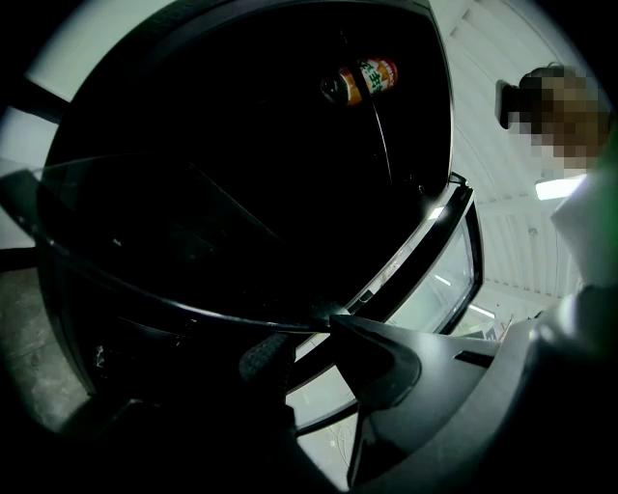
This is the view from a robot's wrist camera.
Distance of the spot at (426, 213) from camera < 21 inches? Yes
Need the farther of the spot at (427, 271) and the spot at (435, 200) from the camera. The spot at (435, 200) is deeper.
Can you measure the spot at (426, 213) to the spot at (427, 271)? My estimate is 5 inches.
